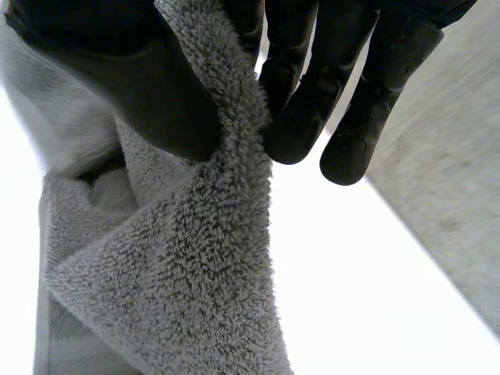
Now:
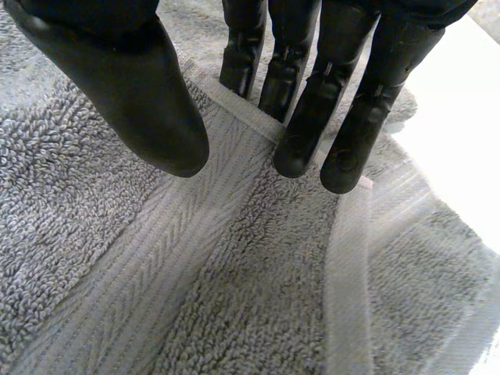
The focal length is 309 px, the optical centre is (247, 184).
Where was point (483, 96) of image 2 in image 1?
[334, 207]
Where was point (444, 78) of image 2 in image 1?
[308, 195]
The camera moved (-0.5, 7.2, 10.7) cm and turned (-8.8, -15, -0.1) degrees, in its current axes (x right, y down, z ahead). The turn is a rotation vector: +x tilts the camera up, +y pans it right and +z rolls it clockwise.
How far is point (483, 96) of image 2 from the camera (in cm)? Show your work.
Match in image 1: (334, 207)
Lens distortion: small
With the camera's turn undone = (334, 207) rotated by (8.8, 15, 0.1) degrees = (431, 159)
Parallax in y = 159 - 96 = 63 px
Pixels from centre = 159 - 184 = -25 px
Depth = (focal length * move down - pixels from centre * move ahead) / parallax = (309 * 7.2 - (-25) * 10.7) / 63 = (2224.8 - (-267.5)) / 63 = 2492.3 / 63 = 39.6 cm
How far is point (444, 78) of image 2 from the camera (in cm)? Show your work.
Match in image 1: (308, 195)
Lens distortion: small
With the camera's turn undone = (308, 195) rotated by (8.8, 15, 0.1) degrees = (400, 146)
Parallax in y = 146 - 78 = 68 px
Pixels from centre = 146 - 184 = -38 px
Depth = (focal length * move down - pixels from centre * move ahead) / parallax = (309 * 7.2 - (-38) * 10.7) / 68 = (2224.8 - (-406.6)) / 68 = 2631.4 / 68 = 38.7 cm
